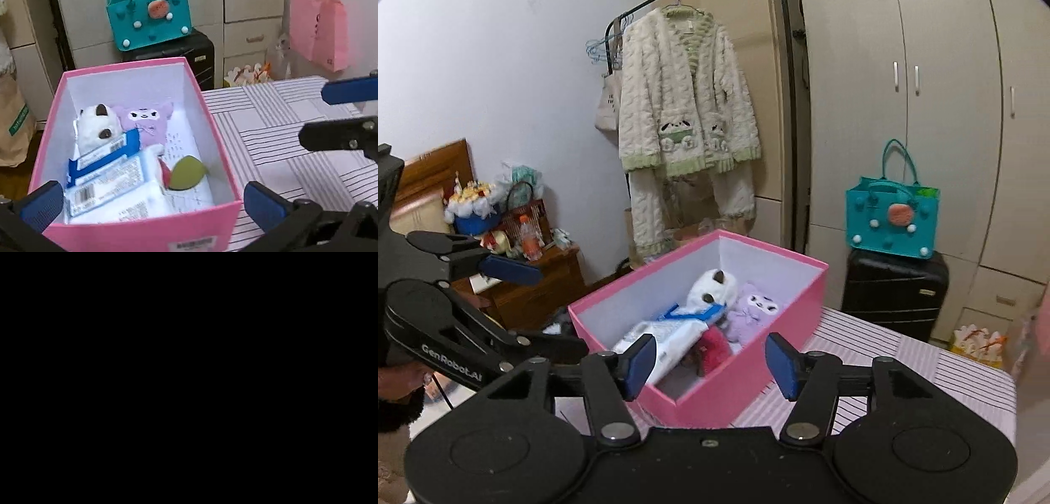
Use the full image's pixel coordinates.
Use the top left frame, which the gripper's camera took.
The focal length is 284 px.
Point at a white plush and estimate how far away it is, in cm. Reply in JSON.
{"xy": [95, 126], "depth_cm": 41.5}
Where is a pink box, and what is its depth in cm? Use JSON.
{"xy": [147, 236], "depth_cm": 25.2}
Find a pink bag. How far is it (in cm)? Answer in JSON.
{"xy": [319, 31], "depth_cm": 94.7}
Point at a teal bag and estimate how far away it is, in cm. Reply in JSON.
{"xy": [149, 14], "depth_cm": 99.1}
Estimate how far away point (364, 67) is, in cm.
80.5
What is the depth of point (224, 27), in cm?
128.1
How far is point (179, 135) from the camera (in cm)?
47.4
